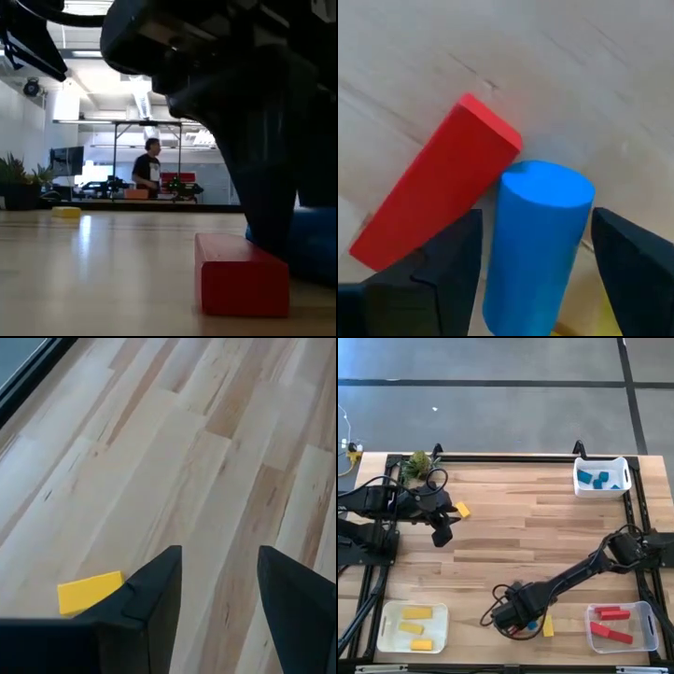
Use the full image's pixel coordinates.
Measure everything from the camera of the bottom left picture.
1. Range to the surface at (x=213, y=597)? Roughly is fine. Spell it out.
Thirty centimetres
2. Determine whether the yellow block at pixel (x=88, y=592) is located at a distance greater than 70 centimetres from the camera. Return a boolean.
False
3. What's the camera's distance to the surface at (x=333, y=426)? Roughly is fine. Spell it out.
Thirty-seven centimetres
